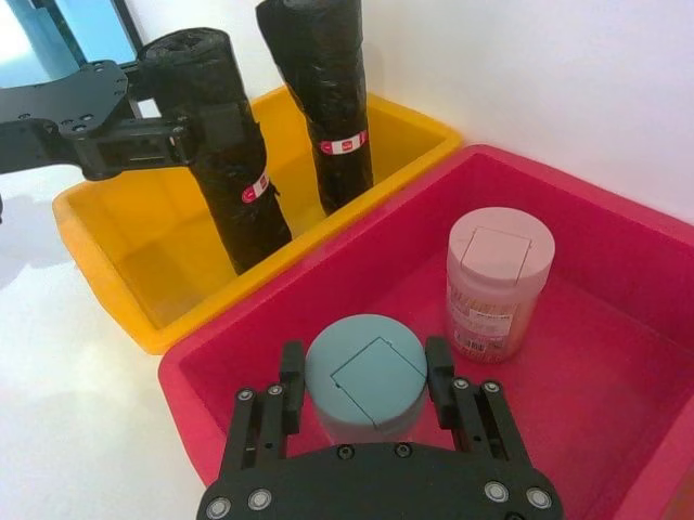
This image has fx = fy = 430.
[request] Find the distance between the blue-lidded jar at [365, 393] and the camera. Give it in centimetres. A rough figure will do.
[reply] ~16cm
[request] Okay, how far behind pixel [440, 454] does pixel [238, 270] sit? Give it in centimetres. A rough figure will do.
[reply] ~20cm
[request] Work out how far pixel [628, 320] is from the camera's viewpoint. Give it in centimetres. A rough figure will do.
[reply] ~25cm
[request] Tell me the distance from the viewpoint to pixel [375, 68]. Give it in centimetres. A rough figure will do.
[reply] ~33cm
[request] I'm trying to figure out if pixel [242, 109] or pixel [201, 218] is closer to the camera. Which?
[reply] Pixel [242, 109]
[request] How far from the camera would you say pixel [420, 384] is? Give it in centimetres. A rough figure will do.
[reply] ~16cm
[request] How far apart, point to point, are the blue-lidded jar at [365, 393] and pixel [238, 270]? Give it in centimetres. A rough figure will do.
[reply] ~18cm
